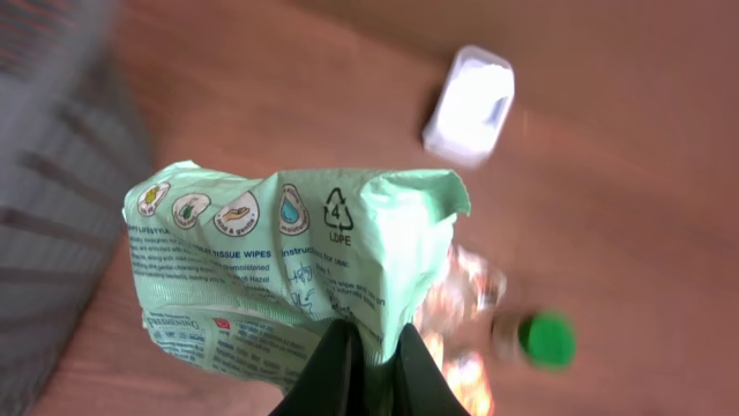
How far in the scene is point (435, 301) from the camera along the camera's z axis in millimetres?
485

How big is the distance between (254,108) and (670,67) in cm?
55.8

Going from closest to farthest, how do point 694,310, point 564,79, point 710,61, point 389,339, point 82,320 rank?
1. point 389,339
2. point 82,320
3. point 710,61
4. point 564,79
5. point 694,310

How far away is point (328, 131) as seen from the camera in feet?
1.753

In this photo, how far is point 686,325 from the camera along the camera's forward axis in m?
0.605

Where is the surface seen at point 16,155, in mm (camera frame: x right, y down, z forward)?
(-193, -29, 202)

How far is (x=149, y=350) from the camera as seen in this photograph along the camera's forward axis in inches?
16.60

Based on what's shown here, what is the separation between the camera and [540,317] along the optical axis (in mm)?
454

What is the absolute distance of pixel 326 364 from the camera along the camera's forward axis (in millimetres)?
70

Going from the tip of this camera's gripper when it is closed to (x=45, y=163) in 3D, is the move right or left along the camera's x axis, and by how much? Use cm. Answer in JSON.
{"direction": "left", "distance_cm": 20.7}

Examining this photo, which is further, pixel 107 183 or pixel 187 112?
pixel 187 112

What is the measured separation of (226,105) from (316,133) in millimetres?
126

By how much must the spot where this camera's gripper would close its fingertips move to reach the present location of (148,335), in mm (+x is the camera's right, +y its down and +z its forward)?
(-254, 110, 330)

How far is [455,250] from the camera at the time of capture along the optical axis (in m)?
0.525

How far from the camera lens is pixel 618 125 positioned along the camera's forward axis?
61.9 cm

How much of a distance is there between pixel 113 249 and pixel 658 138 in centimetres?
81.3

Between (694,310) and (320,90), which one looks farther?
(694,310)

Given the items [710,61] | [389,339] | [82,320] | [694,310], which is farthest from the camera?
[694,310]

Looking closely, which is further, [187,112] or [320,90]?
[320,90]

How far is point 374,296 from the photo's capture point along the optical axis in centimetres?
7.7

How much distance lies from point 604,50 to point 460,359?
45.4 centimetres

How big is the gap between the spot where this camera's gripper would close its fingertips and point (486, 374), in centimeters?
48.1

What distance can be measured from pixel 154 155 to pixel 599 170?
26.90 inches

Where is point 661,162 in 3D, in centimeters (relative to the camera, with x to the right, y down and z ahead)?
(52.5, -8.6, 67.3)

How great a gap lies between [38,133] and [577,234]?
0.651 m

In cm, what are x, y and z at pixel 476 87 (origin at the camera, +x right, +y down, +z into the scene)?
(14.3, -16.7, 51.2)

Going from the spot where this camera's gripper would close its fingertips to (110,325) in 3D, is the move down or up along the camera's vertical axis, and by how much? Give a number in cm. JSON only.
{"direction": "down", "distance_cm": 9.7}
